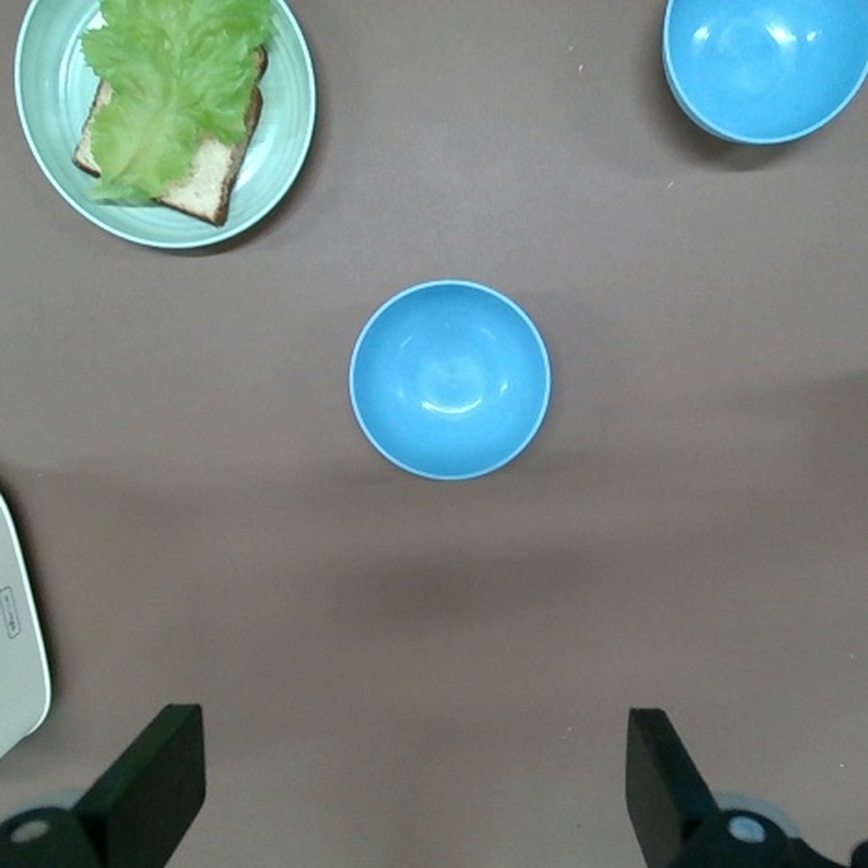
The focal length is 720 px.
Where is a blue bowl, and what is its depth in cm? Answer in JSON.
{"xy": [448, 380], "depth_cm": 51.8}
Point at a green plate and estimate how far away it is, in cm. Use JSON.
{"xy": [54, 78], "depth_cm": 48.4}
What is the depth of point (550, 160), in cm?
50.4
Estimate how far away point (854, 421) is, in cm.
53.8
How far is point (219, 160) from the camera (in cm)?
48.6
